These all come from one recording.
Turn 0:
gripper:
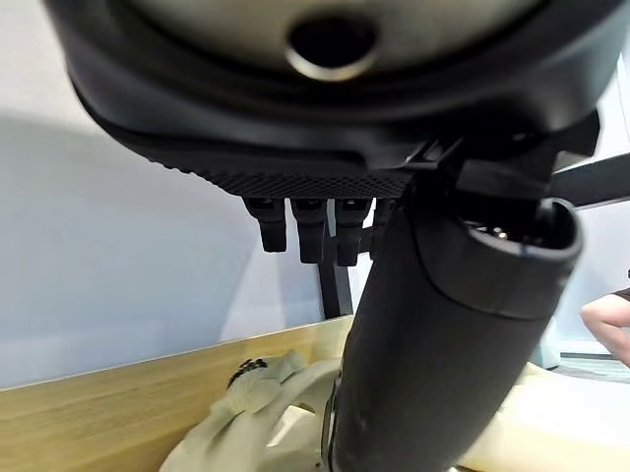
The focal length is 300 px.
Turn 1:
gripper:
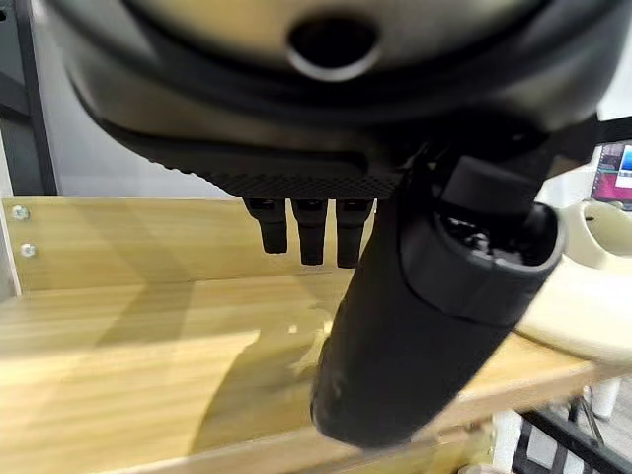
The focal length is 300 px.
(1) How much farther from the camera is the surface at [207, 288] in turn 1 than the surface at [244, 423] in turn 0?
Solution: 15.8 cm
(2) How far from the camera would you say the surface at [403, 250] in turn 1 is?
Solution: 6.1 cm
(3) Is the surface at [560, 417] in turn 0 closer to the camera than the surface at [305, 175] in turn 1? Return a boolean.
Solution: false
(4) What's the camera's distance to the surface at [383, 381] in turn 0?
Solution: 7.0 cm
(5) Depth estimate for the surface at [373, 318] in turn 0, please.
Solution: 7.1 cm
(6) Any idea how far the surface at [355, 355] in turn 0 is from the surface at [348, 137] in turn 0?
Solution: 5.4 cm
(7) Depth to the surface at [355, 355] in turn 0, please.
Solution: 7.8 cm
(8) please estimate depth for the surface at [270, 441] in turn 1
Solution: 10.9 cm
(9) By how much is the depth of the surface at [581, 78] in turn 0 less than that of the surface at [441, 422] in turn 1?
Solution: 8.8 cm
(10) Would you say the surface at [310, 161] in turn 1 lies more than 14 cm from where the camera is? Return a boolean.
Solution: false
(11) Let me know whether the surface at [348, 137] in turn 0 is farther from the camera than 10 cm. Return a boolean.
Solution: false
